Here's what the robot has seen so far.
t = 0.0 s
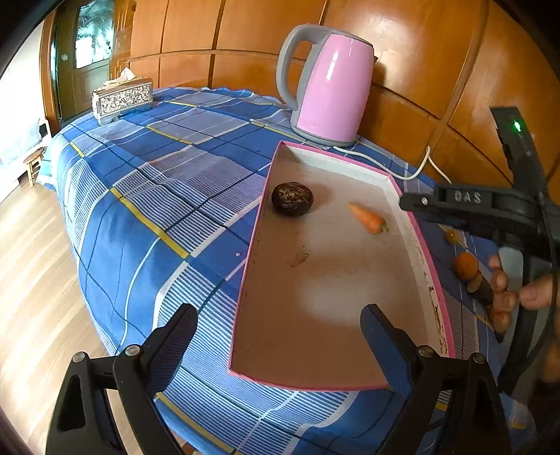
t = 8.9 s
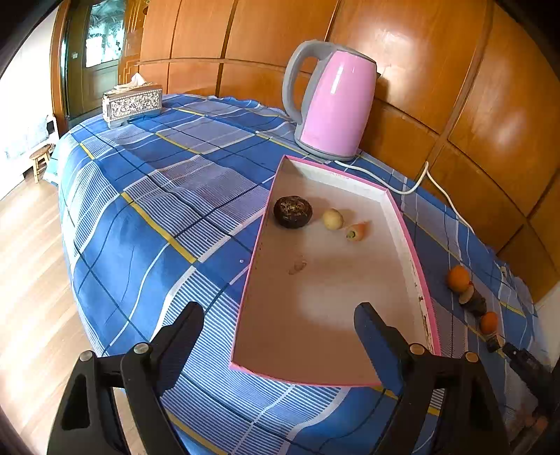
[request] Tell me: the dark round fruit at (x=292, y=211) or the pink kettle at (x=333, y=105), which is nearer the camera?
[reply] The dark round fruit
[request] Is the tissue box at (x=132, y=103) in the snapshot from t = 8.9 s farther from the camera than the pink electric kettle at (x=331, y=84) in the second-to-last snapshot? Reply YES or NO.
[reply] YES
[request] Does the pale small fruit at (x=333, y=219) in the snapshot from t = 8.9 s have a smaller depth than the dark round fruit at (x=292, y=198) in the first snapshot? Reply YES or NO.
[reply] NO
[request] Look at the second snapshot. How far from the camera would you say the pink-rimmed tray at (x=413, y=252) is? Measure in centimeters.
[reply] 22.6 centimeters
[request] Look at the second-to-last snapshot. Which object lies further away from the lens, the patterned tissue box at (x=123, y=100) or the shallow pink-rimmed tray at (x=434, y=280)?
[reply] The patterned tissue box
